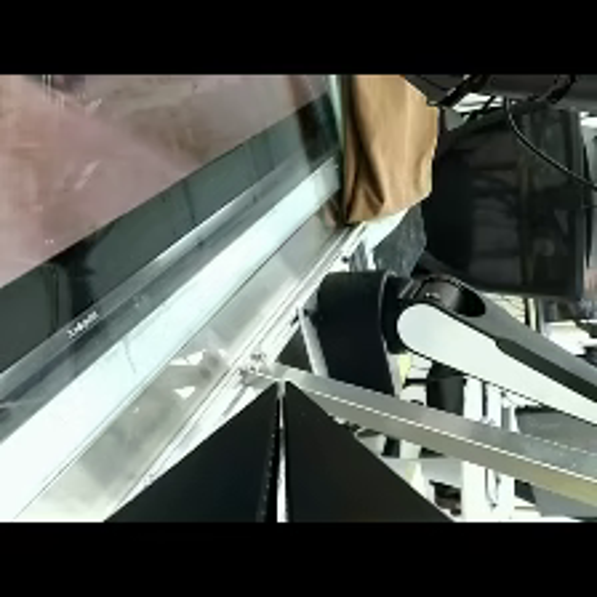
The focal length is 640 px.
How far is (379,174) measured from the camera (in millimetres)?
805

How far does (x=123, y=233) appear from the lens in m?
0.444

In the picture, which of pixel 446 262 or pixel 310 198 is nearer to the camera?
pixel 310 198

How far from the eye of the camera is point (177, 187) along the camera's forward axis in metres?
0.501

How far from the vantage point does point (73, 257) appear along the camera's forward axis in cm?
40.0

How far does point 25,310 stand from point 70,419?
73mm

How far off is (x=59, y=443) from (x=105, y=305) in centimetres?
9.4

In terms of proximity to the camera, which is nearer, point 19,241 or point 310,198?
point 19,241

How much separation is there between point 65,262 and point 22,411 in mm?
94

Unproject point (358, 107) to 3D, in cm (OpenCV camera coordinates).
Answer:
(9.6, -23.9, 76.5)

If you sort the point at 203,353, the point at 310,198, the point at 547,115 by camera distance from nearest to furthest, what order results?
the point at 203,353 → the point at 310,198 → the point at 547,115

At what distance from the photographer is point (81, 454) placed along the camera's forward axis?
0.395 meters

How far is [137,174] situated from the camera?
18.07 inches

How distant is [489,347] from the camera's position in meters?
0.620

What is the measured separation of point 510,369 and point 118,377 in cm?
38.1

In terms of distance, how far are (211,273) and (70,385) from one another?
0.594 ft

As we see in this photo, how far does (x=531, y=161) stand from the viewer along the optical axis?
1496mm

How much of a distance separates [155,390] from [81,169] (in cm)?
16.2

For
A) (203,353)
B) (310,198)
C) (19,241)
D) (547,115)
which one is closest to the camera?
(19,241)

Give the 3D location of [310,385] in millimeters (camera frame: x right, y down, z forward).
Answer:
(26, 61, 510)

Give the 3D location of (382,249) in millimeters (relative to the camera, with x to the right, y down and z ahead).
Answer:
(153, -86, 937)

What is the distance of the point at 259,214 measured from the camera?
618 mm
